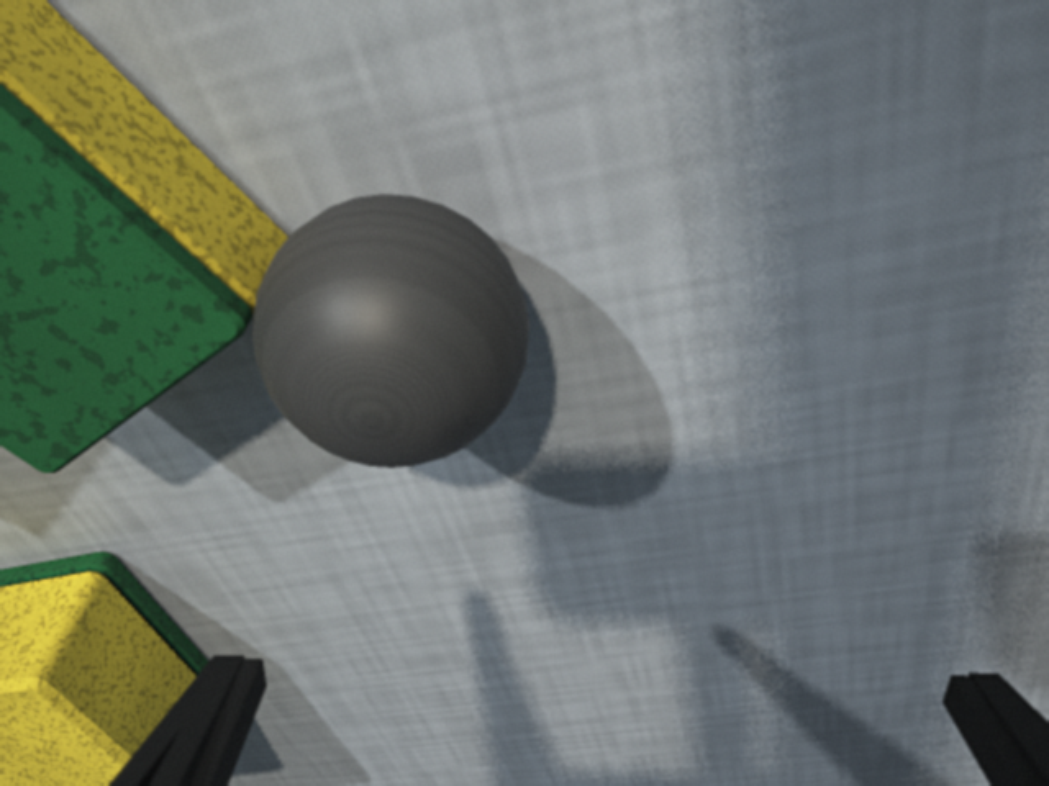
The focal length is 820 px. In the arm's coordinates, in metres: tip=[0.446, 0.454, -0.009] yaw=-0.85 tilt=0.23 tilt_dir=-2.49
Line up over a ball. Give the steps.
Ball: at (390, 331)
Spot straight below the gripper: (586, 293)
Error right in the picture ~ -0.030 m
Error up in the picture ~ 0.019 m (measured in the arm's xy plane; from this camera angle, the point appears below the landing spot)
Picture right, in the arm's axes = (cos(yaw), sin(yaw)) = (cos(-0.85), sin(-0.85)) = (0.660, -0.751)
Picture up, in the arm's axes = (-sin(yaw), cos(yaw)) = (0.751, 0.660)
Move = error right * picture right + error up * picture up = -0.030 * (0.660, -0.751) + 0.019 * (0.751, 0.660) = (-0.006, 0.035) m
Target = tip + move = (0.446, 0.454) + (-0.006, 0.035) = (0.440, 0.489) m
Length of the move = sqrt((-0.006)**2 + 0.035**2) = 0.036 m
Lined up before moving (within 0.02 m)? 0.036 >= 0.02, so no
